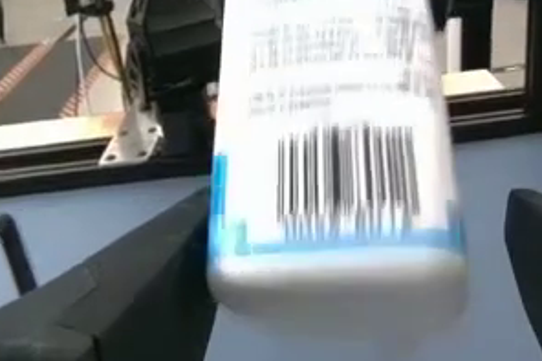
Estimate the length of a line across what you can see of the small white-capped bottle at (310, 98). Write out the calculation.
Actual span ≈ 3.6 cm
Edges: (218, 98), (442, 98)
Span in the image = 442 − 218 = 224 px
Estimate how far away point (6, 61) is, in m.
3.520
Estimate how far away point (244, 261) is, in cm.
8.1
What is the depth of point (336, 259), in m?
0.079
